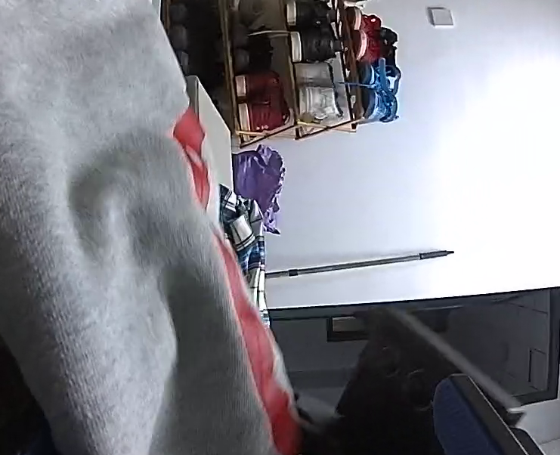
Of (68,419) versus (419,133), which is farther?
(419,133)

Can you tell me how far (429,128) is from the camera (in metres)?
1.723

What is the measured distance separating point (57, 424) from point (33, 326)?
20 millimetres

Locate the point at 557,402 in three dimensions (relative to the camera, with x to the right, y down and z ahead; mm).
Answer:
(1608, 963, 2212)

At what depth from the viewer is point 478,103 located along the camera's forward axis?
173.6 cm

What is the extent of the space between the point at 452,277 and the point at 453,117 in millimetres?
625

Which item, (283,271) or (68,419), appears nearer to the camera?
(68,419)

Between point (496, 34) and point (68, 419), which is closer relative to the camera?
point (68, 419)

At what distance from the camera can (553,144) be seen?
5.706 feet

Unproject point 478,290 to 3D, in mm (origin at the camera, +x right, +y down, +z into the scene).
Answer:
(771, 233, 1696)

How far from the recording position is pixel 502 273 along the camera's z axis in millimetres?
1703

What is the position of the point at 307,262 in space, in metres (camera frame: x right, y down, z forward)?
(0.101, 0.127, 1.694)

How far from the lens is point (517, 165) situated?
5.666ft

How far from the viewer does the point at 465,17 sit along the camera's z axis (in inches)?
68.83

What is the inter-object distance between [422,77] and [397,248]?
2.243ft

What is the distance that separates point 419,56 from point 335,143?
51.8 cm

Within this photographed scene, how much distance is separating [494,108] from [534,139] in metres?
0.220

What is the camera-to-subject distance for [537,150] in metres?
1.734

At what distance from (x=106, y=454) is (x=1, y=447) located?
0.071ft

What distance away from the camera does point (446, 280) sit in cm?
169.9

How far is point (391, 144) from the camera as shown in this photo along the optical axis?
5.627 feet
